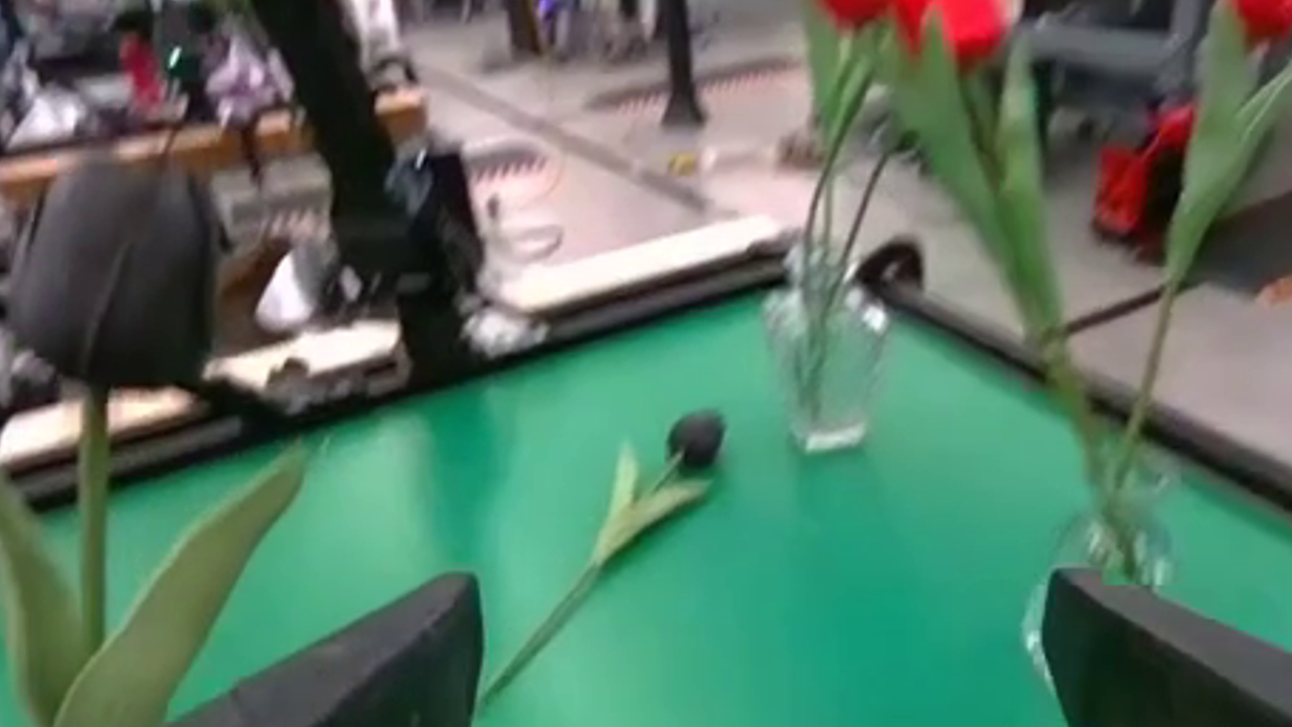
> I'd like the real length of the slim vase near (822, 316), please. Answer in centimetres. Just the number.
14.3
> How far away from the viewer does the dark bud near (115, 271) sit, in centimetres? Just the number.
16.8
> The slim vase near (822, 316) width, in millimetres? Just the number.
78
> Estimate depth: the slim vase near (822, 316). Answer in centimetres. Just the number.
60.2
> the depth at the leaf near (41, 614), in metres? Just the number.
0.187
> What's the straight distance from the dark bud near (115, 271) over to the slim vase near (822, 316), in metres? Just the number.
0.478
